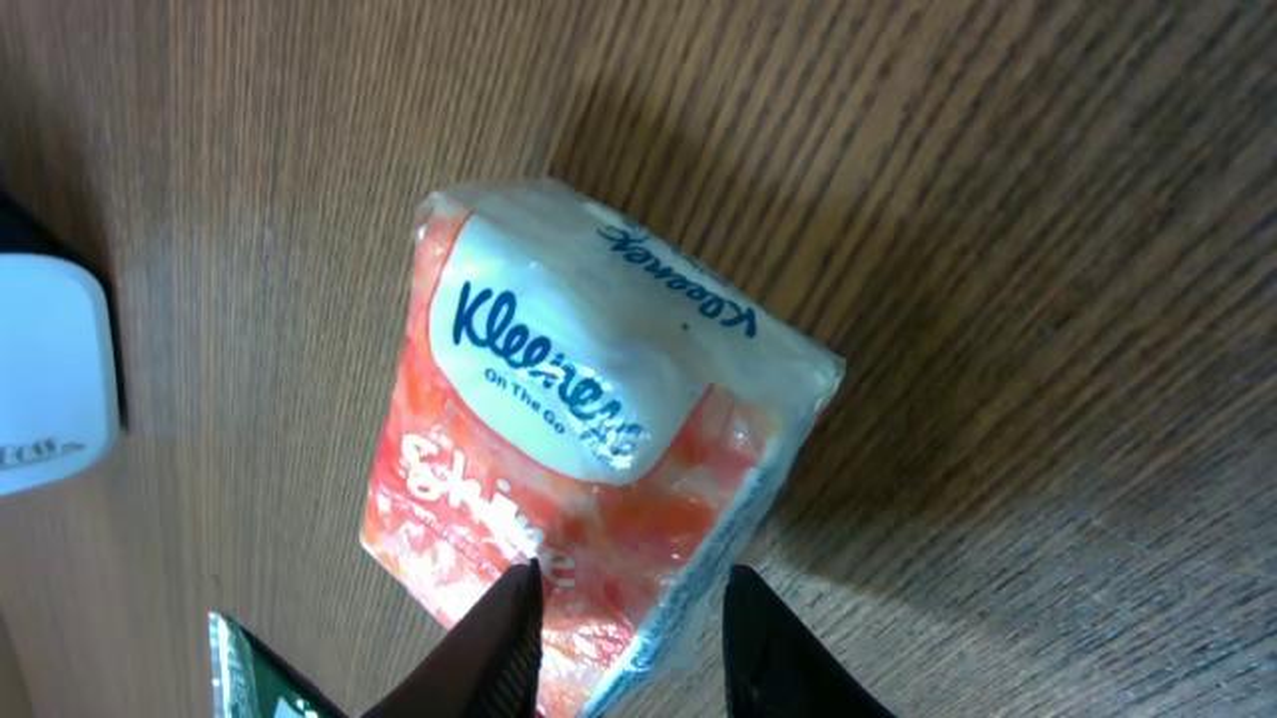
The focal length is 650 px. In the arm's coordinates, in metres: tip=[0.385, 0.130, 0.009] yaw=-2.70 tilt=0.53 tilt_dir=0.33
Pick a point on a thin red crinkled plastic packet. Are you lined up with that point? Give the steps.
Thin red crinkled plastic packet: at (609, 397)
Where the gripper would land: (631, 594)
Gap right in the image ≈ 0.001 m
Gap up in the image ≈ 0.034 m
Image right, in the arm's axes = (cos(yaw), sin(yaw)) = (cos(-2.70), sin(-2.70)) = (-0.904, -0.427)
Image up, in the arm's axes = (-sin(yaw), cos(yaw)) = (0.427, -0.904)
Move = gap right × image right + gap up × image up = 0.001 × (-0.904, -0.427) + 0.034 × (0.427, -0.904) = (0.014, -0.031) m
Goal = tip + move = (0.385, 0.130) + (0.014, -0.031) = (0.399, 0.099) m
Length of the move = √(0.014² + (-0.031)²) = 0.034 m
Lined up (within 0.02 m)? 0.034 ≥ 0.02, so no
